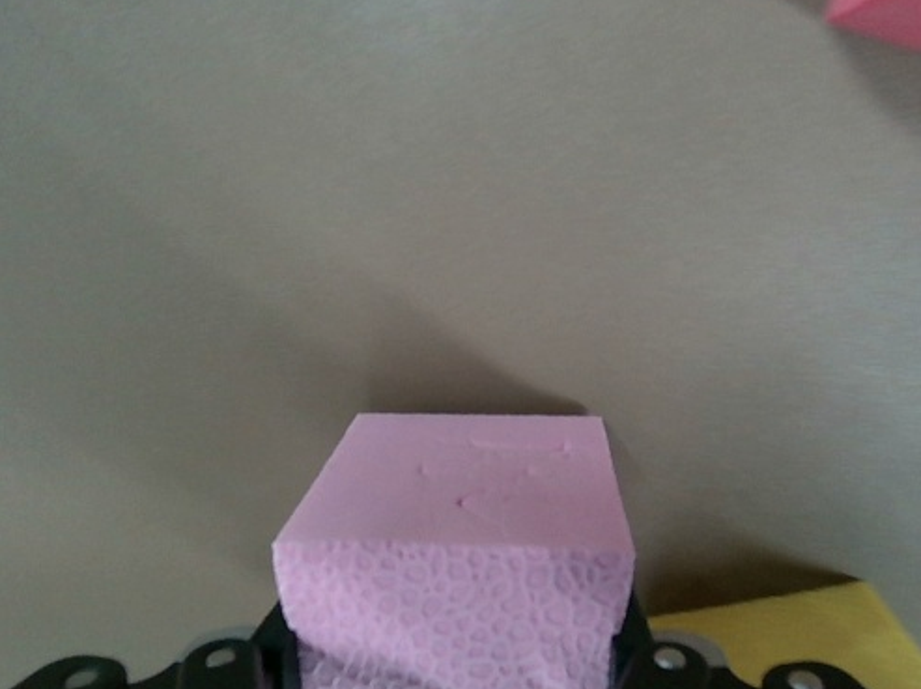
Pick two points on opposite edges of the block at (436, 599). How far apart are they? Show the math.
Real size ~ 5.9 cm
Edges: (281, 599), (626, 599)
Size in the image = 626 - 281 = 345 px
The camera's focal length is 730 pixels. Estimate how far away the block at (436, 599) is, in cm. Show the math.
Distance from the camera = focal length * real size / size in the image = 730 * 5.9 / 345 = 12.5 cm
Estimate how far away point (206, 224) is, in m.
0.173
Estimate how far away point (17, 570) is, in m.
0.197
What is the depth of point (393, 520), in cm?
12.9
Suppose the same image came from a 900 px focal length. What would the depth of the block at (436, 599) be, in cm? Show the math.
Distance from the camera = focal length * real size / size in the image = 900 * 5.9 / 345 = 15.4 cm
